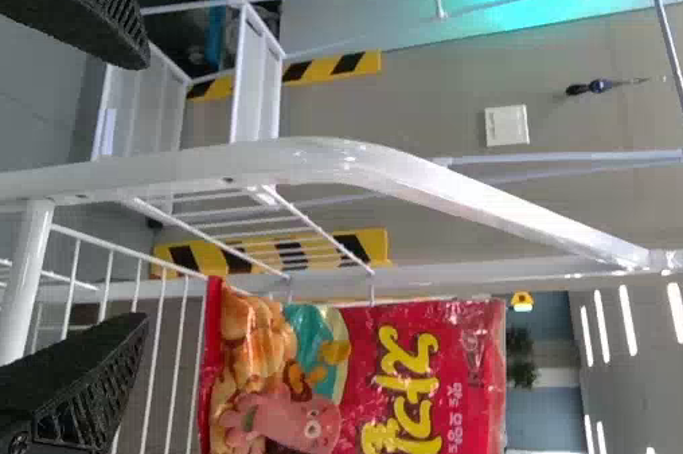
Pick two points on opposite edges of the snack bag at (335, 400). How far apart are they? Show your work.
Actual span: about 21.1 cm
Edges: (199, 396), (503, 405)
Span in pixels = sqrt((503 - 199)^2 + (405 - 396)^2) = 304 px
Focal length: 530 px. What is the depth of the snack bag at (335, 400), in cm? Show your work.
Distance = focal length * actual span / span in pixels = 530 * 21.1 / 304 = 36.8 cm
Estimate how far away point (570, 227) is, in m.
0.32
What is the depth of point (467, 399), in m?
0.36
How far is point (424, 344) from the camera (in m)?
0.37
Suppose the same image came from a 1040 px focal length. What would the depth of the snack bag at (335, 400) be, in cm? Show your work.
Distance = focal length * actual span / span in pixels = 1040 * 21.1 / 304 = 72.2 cm
